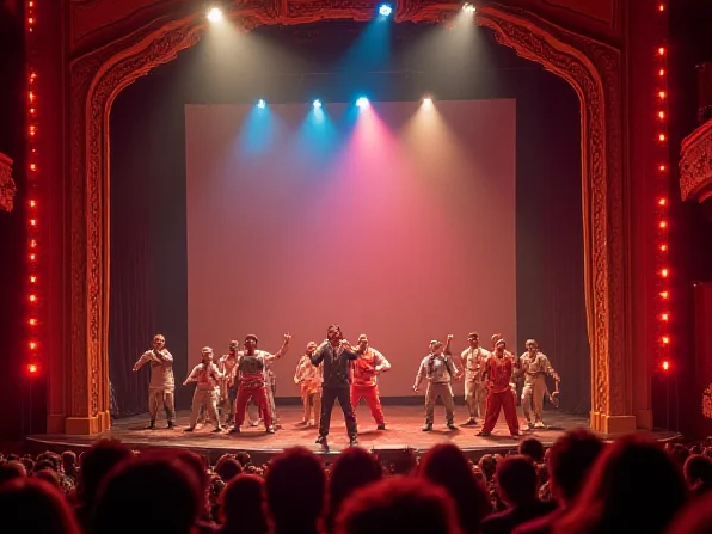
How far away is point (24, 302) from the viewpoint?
11847mm

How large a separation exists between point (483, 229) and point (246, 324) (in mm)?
5100

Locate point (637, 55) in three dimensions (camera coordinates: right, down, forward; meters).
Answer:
(4.23, -3.17, 11.72)

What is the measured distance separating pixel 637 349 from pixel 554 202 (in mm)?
4308

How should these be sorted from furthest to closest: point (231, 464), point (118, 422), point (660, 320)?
point (118, 422) > point (660, 320) > point (231, 464)

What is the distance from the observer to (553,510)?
3.13 metres

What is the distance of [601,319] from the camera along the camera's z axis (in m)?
11.8

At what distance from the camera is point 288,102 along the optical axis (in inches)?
617

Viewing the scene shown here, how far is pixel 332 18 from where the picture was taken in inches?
494

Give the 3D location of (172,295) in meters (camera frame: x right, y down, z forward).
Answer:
(-3.73, 0.59, 15.72)

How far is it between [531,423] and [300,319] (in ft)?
17.4

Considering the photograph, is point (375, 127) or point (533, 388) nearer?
point (533, 388)

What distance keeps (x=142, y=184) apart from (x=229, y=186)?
168 cm

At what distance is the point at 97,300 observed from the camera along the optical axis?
39.6ft

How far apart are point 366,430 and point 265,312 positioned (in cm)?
430

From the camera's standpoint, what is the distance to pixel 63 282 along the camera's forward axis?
39.2 ft

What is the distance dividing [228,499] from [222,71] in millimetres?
13108

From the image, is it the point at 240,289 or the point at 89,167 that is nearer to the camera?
the point at 89,167

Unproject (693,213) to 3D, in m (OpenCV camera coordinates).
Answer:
(5.05, -0.80, 11.56)

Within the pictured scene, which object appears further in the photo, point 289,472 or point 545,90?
point 545,90

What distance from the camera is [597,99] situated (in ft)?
39.2

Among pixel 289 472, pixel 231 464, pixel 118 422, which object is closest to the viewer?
pixel 289 472

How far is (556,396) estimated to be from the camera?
13.4m
